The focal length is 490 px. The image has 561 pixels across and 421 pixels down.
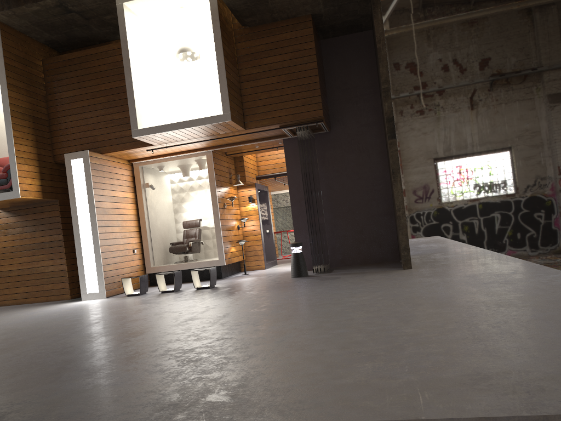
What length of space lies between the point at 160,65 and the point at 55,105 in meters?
2.49

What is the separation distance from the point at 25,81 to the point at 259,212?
6098 millimetres

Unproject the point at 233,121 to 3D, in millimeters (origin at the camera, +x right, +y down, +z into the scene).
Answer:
(-872, -2098, 9031)

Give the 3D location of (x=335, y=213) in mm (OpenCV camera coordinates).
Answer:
(1221, -476, 10866)

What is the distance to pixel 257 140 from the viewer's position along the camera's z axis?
10879mm

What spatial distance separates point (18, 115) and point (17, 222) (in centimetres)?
252

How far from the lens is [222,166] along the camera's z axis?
11924 mm

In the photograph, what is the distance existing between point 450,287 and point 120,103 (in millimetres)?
7852

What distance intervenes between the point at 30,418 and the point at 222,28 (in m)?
7.91

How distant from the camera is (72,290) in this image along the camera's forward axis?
1084 cm

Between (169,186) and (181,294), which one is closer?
(181,294)

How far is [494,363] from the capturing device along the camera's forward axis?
285 centimetres

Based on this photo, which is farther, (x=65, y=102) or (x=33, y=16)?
(x=65, y=102)

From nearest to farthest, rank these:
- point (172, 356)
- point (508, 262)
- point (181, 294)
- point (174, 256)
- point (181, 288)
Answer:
point (172, 356)
point (508, 262)
point (181, 294)
point (181, 288)
point (174, 256)

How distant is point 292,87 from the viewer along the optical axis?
957cm

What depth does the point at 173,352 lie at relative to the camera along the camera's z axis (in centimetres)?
418

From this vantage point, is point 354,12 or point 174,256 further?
point 174,256

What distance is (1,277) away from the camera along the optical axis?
36.4 ft

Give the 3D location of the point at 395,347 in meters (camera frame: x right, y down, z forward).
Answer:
(0.82, 0.80, 3.45)

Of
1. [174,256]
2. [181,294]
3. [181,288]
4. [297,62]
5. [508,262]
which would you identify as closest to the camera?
[508,262]

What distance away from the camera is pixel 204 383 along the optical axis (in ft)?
10.3

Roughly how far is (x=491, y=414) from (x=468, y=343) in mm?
1230

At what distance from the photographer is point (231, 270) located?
40.1 feet
